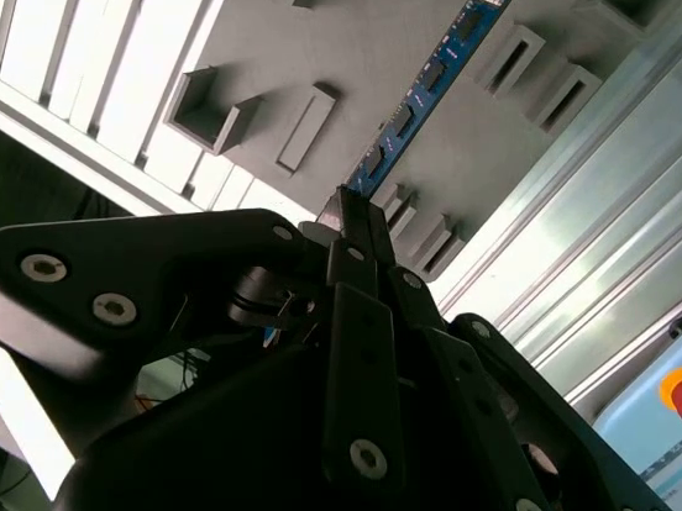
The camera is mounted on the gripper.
Q1. How much more distant from the viewpoint is the surface at <677, 500> than the matte grey plastic tray seen at <298, 40> in centimetres?
A1. 6.6 centimetres.

Q2. Quick one: depth of the surface at <622, 421> in centimetres?
A2. 32.8 centimetres.

Q3. Taking depth into account, what's the distance between the surface at <52, 406> and the matte grey plastic tray seen at <298, 40> in centimetres?
A3. 26.7 centimetres.

Q4. From the camera, how far is the surface at <587, 4> in centimetres?
A4. 23.4 centimetres.

Q5. is the surface at <52, 406> closer than 10 centimetres to the camera
(Y/N)
A5. Y.

